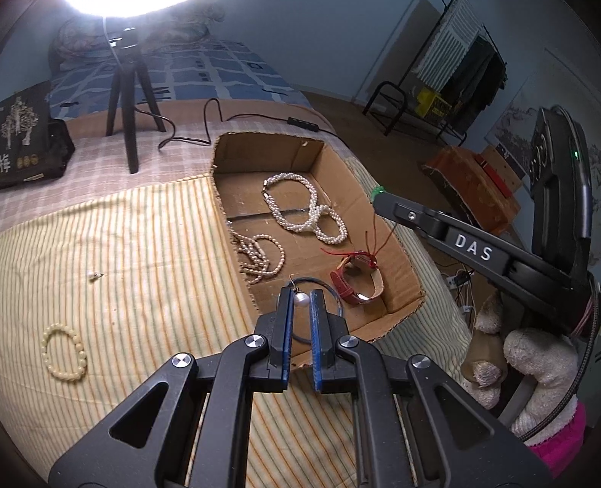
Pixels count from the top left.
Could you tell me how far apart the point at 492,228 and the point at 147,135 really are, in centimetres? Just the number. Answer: 169.0
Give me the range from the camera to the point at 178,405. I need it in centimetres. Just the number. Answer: 4.5
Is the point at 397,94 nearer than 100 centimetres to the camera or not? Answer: no
